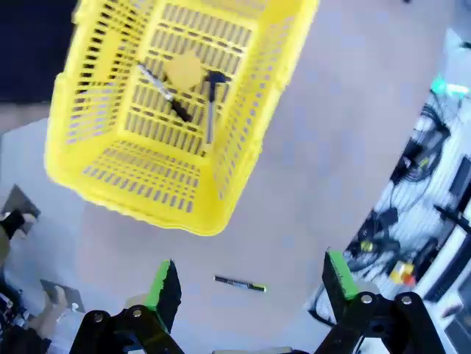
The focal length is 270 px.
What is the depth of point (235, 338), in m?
1.721
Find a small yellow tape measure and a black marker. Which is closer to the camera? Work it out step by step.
Small yellow tape measure: at (185, 70), depth ≈ 41.8 cm
Black marker: at (240, 283), depth ≈ 60.9 cm
Compare the depths: 41.8 < 60.9
Closer: small yellow tape measure
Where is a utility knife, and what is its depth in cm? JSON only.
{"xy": [177, 108], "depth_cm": 45.0}
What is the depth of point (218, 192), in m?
0.382
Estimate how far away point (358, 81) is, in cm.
46.4
